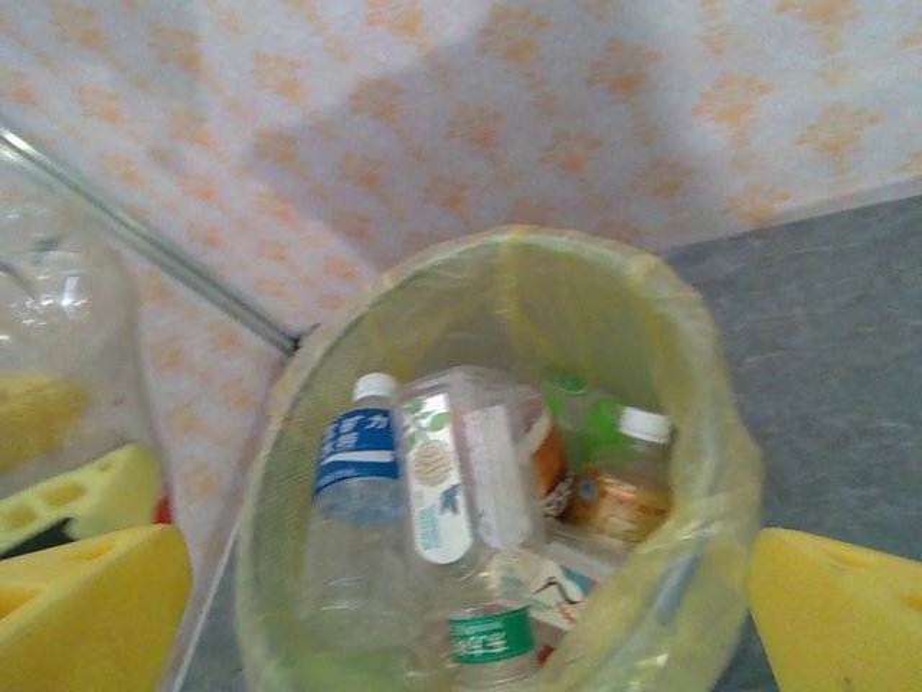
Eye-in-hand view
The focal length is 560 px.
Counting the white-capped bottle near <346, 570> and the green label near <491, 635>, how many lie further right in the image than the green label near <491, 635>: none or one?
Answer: none
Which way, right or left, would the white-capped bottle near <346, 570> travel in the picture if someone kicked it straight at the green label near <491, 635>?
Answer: right
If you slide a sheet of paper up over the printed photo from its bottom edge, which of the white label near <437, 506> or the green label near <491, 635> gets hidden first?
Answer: the green label
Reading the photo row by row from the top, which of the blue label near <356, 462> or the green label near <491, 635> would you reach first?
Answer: the blue label
